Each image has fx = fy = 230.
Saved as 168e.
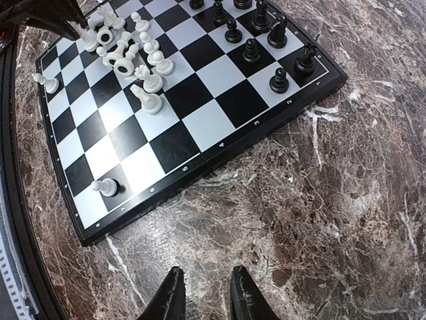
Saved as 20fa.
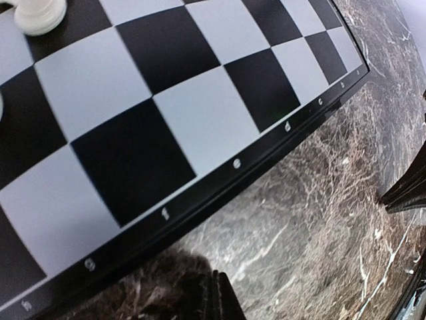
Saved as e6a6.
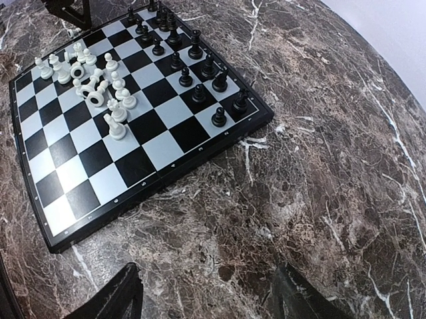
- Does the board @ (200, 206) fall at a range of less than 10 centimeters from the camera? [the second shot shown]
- Yep.
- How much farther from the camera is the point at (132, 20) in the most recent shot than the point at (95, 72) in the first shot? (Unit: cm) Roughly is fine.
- 8 centimeters.
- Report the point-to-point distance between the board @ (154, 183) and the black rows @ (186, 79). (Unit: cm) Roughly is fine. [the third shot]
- 12 centimeters.
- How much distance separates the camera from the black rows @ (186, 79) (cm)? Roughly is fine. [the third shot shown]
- 25 centimeters.
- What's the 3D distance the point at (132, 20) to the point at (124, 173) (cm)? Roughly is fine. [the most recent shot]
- 24 centimeters.
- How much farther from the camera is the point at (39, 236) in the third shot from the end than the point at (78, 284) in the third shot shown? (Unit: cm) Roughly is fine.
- 3 centimeters.
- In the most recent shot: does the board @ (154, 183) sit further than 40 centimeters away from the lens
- Nope.
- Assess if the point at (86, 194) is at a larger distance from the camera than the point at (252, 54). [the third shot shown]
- Nope.
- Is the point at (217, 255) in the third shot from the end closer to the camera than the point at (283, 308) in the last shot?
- Nope.
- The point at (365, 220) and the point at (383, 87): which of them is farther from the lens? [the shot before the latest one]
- The point at (383, 87).
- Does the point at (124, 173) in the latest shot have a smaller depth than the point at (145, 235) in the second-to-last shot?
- Nope.
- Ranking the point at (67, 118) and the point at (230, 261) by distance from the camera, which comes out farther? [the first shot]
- The point at (67, 118).
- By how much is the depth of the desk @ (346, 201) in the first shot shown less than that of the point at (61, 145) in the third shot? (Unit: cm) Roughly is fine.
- 6 centimeters.
